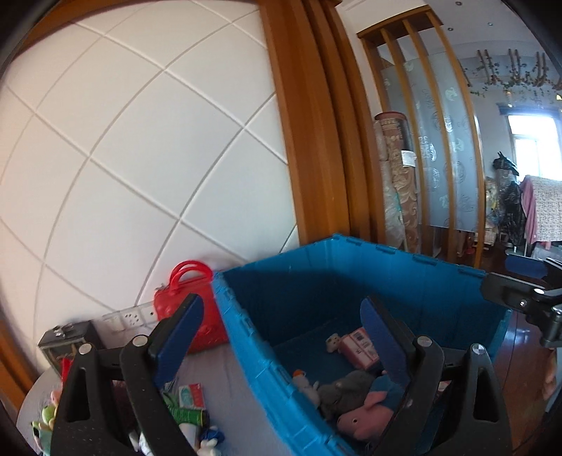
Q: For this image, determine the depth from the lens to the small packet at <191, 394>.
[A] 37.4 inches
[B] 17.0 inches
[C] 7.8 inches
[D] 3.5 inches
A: B
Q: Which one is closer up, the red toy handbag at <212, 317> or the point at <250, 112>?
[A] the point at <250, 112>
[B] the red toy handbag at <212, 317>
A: B
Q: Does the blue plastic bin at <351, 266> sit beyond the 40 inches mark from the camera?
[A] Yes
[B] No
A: B
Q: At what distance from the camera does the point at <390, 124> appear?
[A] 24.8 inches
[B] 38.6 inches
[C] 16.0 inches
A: B
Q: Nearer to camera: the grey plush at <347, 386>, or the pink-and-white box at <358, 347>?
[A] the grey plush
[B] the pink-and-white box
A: A
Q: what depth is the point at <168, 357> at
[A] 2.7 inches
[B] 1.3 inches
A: A
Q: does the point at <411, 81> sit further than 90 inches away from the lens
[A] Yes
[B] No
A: B
